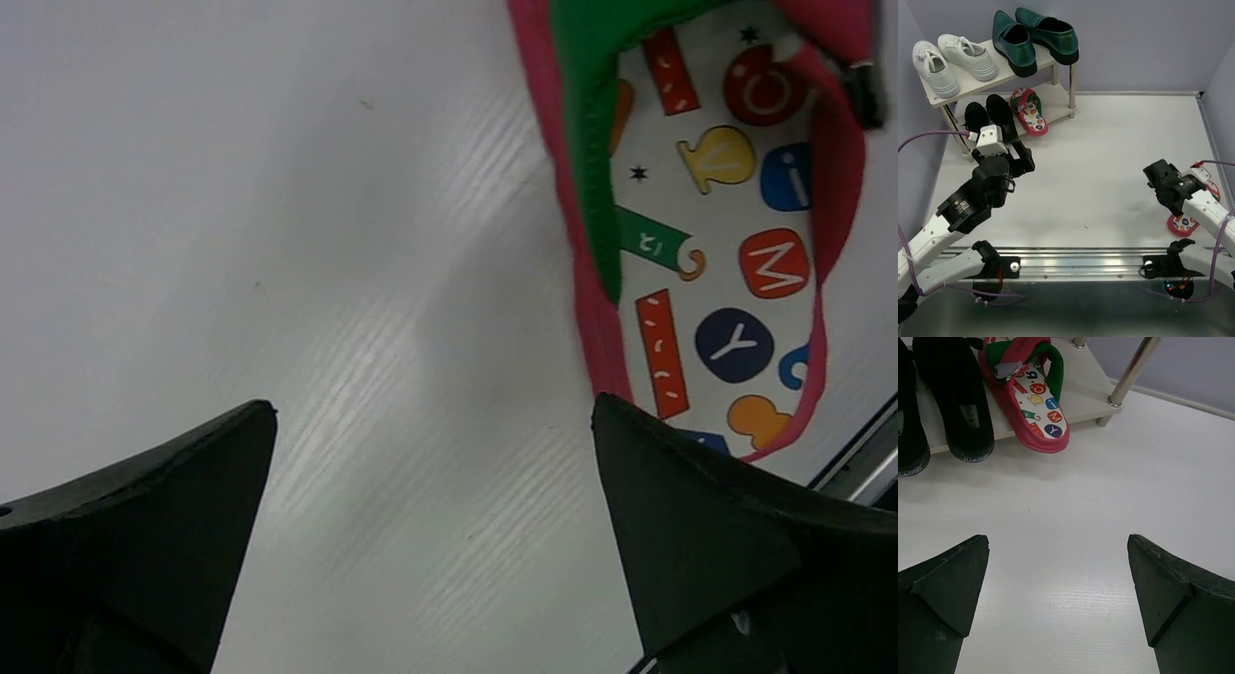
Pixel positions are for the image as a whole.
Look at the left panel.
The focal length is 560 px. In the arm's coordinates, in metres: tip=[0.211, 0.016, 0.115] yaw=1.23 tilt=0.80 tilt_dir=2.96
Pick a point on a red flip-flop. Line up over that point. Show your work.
Red flip-flop: at (715, 253)
Spot straight below the gripper: (474, 365)
Gap right in the image: about 0.086 m
Gap up in the image: about 0.043 m
Image right, in the arm's axes = (cos(yaw), sin(yaw)) = (cos(1.23), sin(1.23)) = (0.334, 0.942)
Image up, in the arm's axes = (-sin(yaw), cos(yaw)) = (-0.942, 0.334)
Move = gap right * image right + gap up * image up = 0.086 * (0.334, 0.942) + 0.043 * (-0.942, 0.334) = (-0.012, 0.095) m
New position = tip + move = (0.211, 0.016) + (-0.012, 0.095) = (0.199, 0.111) m
Length of the move = sqrt((-0.012)^2 + 0.095^2) = 0.096 m
Lined up already (within 0.02 m)? 0.096 >= 0.02, so no
